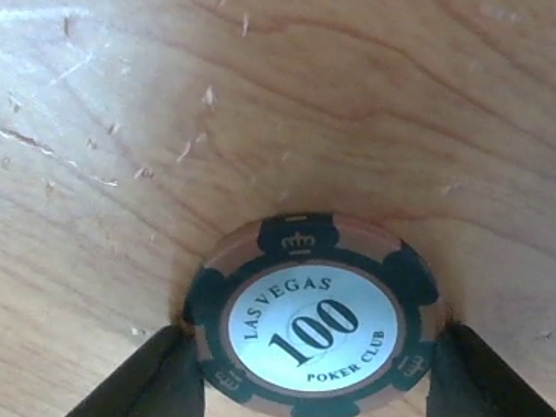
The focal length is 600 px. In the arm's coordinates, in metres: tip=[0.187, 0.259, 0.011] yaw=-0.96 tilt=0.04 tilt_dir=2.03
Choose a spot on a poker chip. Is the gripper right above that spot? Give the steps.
Poker chip: at (311, 306)
Spot straight below the gripper: (313, 356)
Offset right in the picture ~ 0.000 m
Offset up in the picture ~ 0.014 m
Picture right, in the arm's axes = (cos(yaw), sin(yaw)) = (cos(-0.96), sin(-0.96)) = (0.574, -0.819)
Picture up, in the arm's axes = (-sin(yaw), cos(yaw)) = (0.819, 0.574)
Move = offset right * picture right + offset up * picture up = 0.000 * (0.574, -0.819) + 0.014 * (0.819, 0.574) = (0.011, 0.008) m
Goal = tip + move = (0.187, 0.259) + (0.011, 0.008) = (0.198, 0.267) m
Length of the move = sqrt(0.011**2 + 0.008**2) = 0.014 m
Lined up (within 0.02 m)? 0.014 < 0.02, so yes
